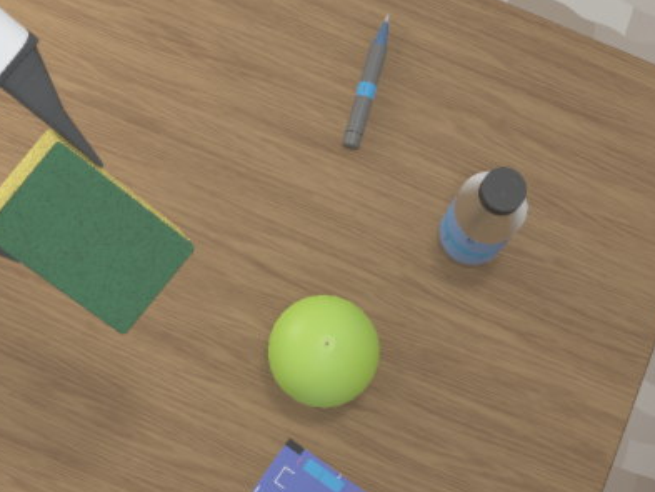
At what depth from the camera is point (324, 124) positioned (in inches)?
40.11

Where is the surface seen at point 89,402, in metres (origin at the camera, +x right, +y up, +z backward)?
(-0.172, -0.113, -0.961)

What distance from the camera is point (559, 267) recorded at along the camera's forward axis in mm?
1006

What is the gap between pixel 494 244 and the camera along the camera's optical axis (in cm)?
92.1

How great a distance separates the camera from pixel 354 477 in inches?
37.86

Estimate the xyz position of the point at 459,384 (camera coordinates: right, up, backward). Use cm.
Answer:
(9.7, -10.1, -98.1)

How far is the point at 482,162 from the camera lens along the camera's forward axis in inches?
40.16

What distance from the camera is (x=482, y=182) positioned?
87.0 cm

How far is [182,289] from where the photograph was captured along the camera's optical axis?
3.227 feet

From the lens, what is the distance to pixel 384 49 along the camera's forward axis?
1022 millimetres
